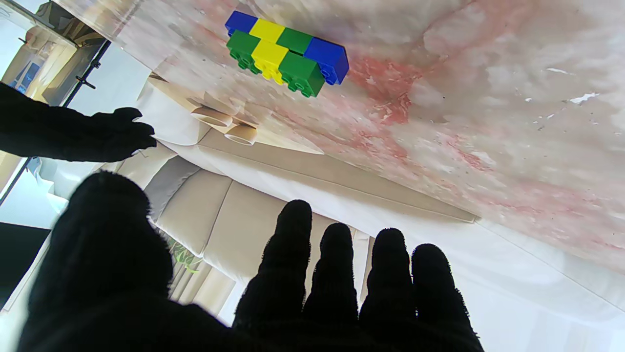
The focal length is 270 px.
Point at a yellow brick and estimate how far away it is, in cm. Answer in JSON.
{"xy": [270, 53], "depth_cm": 23.8}
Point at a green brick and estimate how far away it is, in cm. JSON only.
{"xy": [300, 70], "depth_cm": 22.7}
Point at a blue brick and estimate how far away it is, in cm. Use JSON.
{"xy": [324, 52], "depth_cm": 22.5}
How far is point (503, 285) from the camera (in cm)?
45.1
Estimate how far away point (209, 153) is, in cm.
78.4
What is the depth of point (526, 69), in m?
0.16
